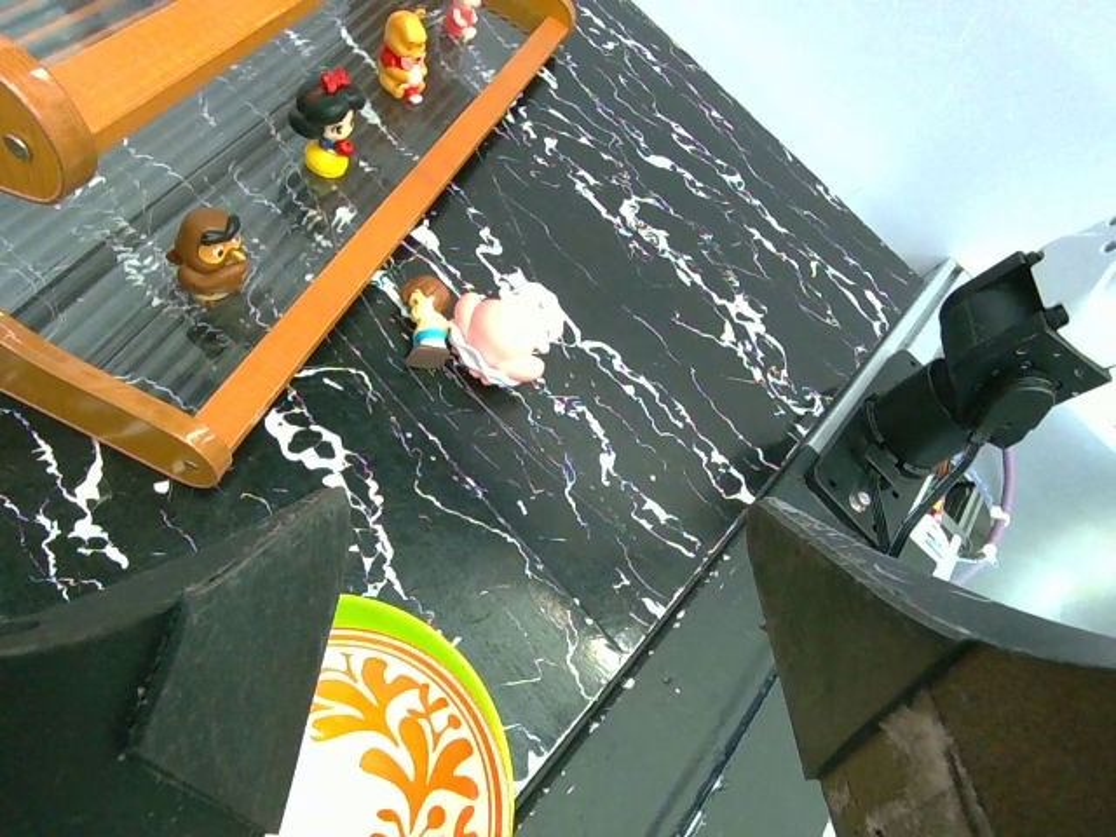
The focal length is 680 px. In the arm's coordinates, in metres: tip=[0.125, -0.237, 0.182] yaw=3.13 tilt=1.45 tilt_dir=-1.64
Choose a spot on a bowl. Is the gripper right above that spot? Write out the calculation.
Bowl: at (410, 733)
Going straight down, the gripper lands at: (425, 641)
Offset right in the picture ~ 0.004 m
Offset up in the picture ~ -0.025 m
Picture right, in the arm's axes = (cos(yaw), sin(yaw)) = (cos(3.13), sin(3.13)) = (-1.000, 0.012)
Picture up, in the arm's axes = (-sin(yaw), cos(yaw)) = (-0.012, -1.000)
Move = offset right * picture right + offset up * picture up = 0.004 * (-1.000, 0.012) + (-0.025) * (-0.012, -1.000) = (-0.004, 0.025) m
Goal = tip + move = (0.125, -0.237) + (-0.004, 0.025) = (0.121, -0.212) m
Distance to move = sqrt((-0.004)**2 + 0.025**2) = 0.025 m
Lined up (within 0.02 m)? 0.025 >= 0.02, so no
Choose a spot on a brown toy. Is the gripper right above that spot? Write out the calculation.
Brown toy: at (210, 253)
Going straight down, the gripper lands at: (425, 641)
Offset right in the picture ~ -0.109 m
Offset up in the picture ~ 0.148 m
Picture right, in the arm's axes = (cos(yaw), sin(yaw)) = (cos(3.13), sin(3.13)) = (-1.000, 0.012)
Picture up, in the arm's axes = (-sin(yaw), cos(yaw)) = (-0.012, -1.000)
Move = offset right * picture right + offset up * picture up = -0.109 * (-1.000, 0.012) + 0.148 * (-0.012, -1.000) = (0.107, -0.149) m
Goal = tip + move = (0.125, -0.237) + (0.107, -0.149) = (0.232, -0.386) m
Distance to move = sqrt(0.107**2 + (-0.149)**2) = 0.183 m
Lined up (within 0.02 m)? 0.183 >= 0.02, so no
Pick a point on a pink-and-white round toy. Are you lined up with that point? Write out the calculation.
Pink-and-white round toy: at (506, 332)
Going straight down, the gripper lands at: (425, 641)
Offset right in the picture ~ 0.030 m
Offset up in the picture ~ 0.170 m
Picture right, in the arm's axes = (cos(yaw), sin(yaw)) = (cos(3.13), sin(3.13)) = (-1.000, 0.012)
Picture up, in the arm's axes = (-sin(yaw), cos(yaw)) = (-0.012, -1.000)
Move = offset right * picture right + offset up * picture up = 0.030 * (-1.000, 0.012) + 0.170 * (-0.012, -1.000) = (-0.032, -0.170) m
Goal = tip + move = (0.125, -0.237) + (-0.032, -0.170) = (0.093, -0.407) m
Distance to move = sqrt((-0.032)**2 + (-0.170)**2) = 0.173 m
Lined up (within 0.02 m)? 0.173 >= 0.02, so no
